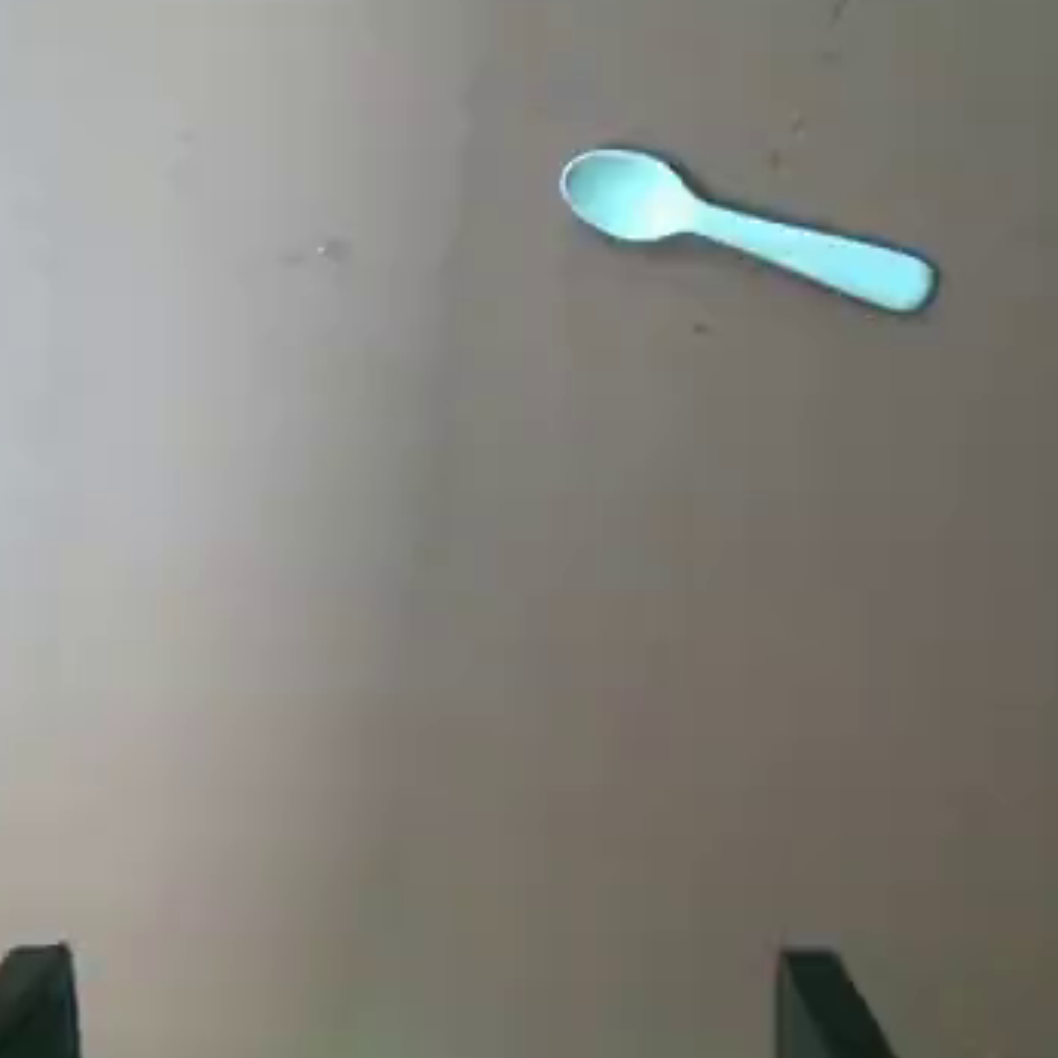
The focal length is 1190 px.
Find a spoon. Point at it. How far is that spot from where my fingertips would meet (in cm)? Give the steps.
Where the fingertips would meet: at (437, 961), depth ≈ 15.6 cm
Spoon: at (750, 230), depth ≈ 47.7 cm
Ahead = object depth − fingertip depth = 47.7 − 15.6 = 32.1 cm
Right of the fingertips ≈ 10.9 cm
Down from the fingertips ≈ -18.2 cm
Straight-line distance = √(ahead² + right² + down²) = √(32.1² + 10.9² + (-18.2)²) = 38.5 cm
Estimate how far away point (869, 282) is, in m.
0.48
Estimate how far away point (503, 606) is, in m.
0.54
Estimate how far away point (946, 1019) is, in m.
0.61
